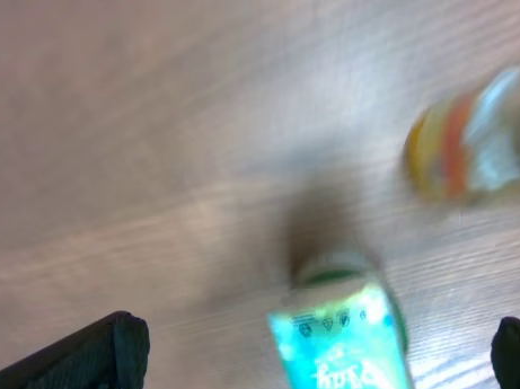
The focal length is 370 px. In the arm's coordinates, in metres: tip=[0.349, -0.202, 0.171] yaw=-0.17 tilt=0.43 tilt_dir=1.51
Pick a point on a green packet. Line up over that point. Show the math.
Green packet: at (338, 332)
Where the gripper would land: (326, 242)
Error right in the image ≈ 0.008 m
Error up in the image ≈ -0.025 m
Image right, in the arm's axes = (cos(yaw), sin(yaw)) = (cos(-0.17), sin(-0.17)) = (0.986, -0.169)
Image up, in the arm's axes = (-sin(yaw), cos(yaw)) = (0.169, 0.986)
Move = error right · image right + error up · image up = 0.008 · (0.986, -0.169) + (-0.025) · (0.169, 0.986) = (0.004, -0.026) m
Target = tip + move = (0.349, -0.202) + (0.004, -0.026) = (0.353, -0.228) m
Distance to move = √(0.004² + (-0.026)²) = 0.026 m
Lined up to begin with (within 0.02 m)? 0.026 ≥ 0.02, so no
